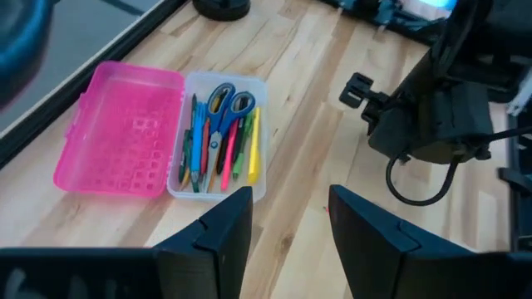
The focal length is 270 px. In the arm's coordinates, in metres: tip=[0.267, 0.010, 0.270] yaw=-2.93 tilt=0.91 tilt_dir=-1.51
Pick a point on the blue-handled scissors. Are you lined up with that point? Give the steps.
Blue-handled scissors: at (222, 115)
Where the gripper would land if it went straight down: (236, 278)
Gap right in the picture ≈ -0.039 m
Gap up in the picture ≈ 0.233 m
Picture right, in the arm's axes = (cos(yaw), sin(yaw)) = (cos(-2.93), sin(-2.93)) = (-0.978, -0.210)
Picture up, in the arm's axes = (-sin(yaw), cos(yaw)) = (0.210, -0.978)
Move = gap right * picture right + gap up * picture up = -0.039 * (-0.978, -0.210) + 0.233 * (0.210, -0.978) = (0.087, -0.220) m
Target = tip + move = (0.267, 0.010) + (0.087, -0.220) = (0.354, -0.210) m
Distance to move = sqrt(0.087^2 + (-0.220)^2) = 0.237 m
Lined up (within 0.02 m)? 0.237 >= 0.02, so no
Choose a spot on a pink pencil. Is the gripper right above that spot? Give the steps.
Pink pencil: at (226, 174)
Where the gripper would land if it went straight down: (236, 278)
Gap right in the picture ≈ -0.024 m
Gap up in the picture ≈ 0.137 m
Picture right, in the arm's axes = (cos(yaw), sin(yaw)) = (cos(-2.93), sin(-2.93)) = (-0.978, -0.210)
Picture up, in the arm's axes = (-sin(yaw), cos(yaw)) = (0.210, -0.978)
Move = gap right * picture right + gap up * picture up = -0.024 * (-0.978, -0.210) + 0.137 * (0.210, -0.978) = (0.052, -0.129) m
Target = tip + move = (0.267, 0.010) + (0.052, -0.129) = (0.319, -0.119) m
Distance to move = sqrt(0.052^2 + (-0.129)^2) = 0.139 m
Lined up (within 0.02 m)? 0.139 >= 0.02, so no
